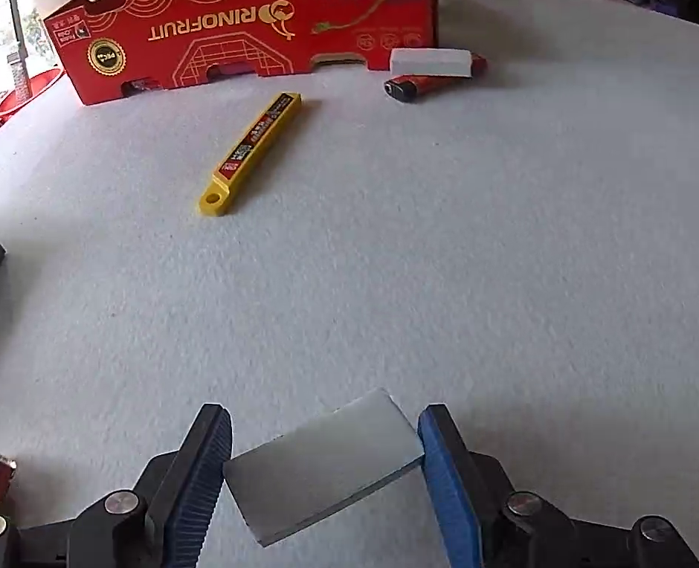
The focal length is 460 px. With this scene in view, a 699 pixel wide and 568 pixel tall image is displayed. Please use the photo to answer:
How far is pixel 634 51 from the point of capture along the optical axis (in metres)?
0.292

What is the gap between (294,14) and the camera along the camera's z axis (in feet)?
0.832

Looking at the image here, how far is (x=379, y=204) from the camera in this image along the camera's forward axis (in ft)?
0.664

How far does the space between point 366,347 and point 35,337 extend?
151 millimetres

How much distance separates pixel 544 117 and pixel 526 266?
4.60 inches

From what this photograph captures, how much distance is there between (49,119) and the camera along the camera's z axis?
0.317 meters

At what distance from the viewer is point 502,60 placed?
283 mm

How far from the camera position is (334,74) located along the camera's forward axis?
285 mm

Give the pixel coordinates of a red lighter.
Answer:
(432, 85)

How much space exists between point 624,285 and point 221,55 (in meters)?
0.280

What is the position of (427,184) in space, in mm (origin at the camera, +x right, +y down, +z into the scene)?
(37, -47, 208)

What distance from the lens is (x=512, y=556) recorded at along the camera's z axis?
66mm

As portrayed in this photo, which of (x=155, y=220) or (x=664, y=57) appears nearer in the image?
(x=155, y=220)

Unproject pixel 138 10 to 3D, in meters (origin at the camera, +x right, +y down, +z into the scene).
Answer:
(-0.141, -0.189, 0.249)

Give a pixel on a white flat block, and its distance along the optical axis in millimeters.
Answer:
(324, 477), 105 millimeters

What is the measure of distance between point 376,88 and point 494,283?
16.0cm

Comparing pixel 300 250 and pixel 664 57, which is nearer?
pixel 300 250

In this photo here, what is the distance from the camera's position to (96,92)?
307 millimetres

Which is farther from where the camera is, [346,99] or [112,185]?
[346,99]
